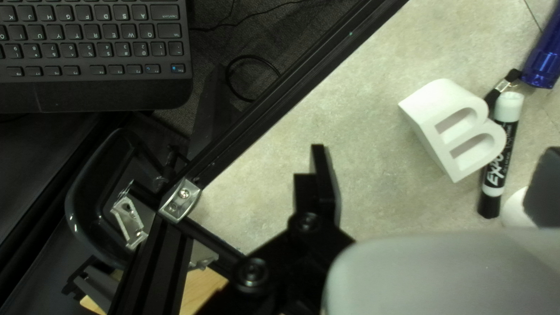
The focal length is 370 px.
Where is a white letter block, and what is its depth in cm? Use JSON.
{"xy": [462, 137], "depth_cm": 26.4}
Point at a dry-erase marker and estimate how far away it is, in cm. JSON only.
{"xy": [510, 99], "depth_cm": 28.1}
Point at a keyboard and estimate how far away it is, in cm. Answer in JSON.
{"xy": [60, 24], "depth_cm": 39.1}
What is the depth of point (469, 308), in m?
0.065
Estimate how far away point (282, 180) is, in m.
0.315
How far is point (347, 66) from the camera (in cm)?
27.2
